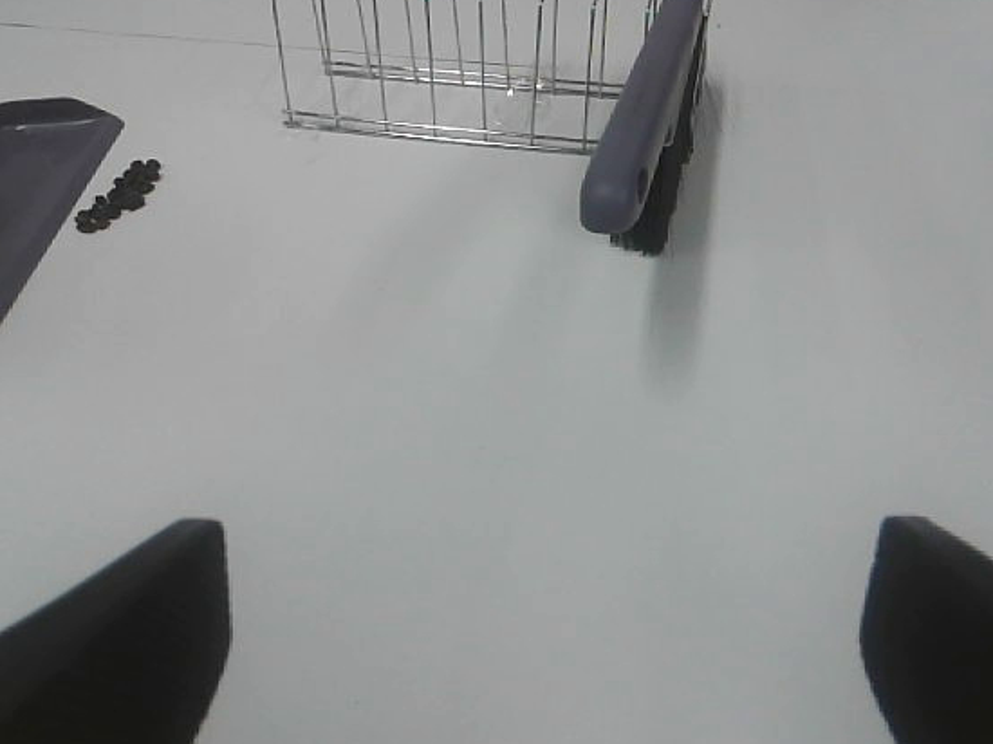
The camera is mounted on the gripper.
1. What translation, sideways and vertical only, points the jaws at the brush? In cm, please. No need to be exact.
right 6 / up 2
2. how far in front of the tool tip is the brush, along the approach
In cm, please. No need to be exact. Leave out the unit.
37
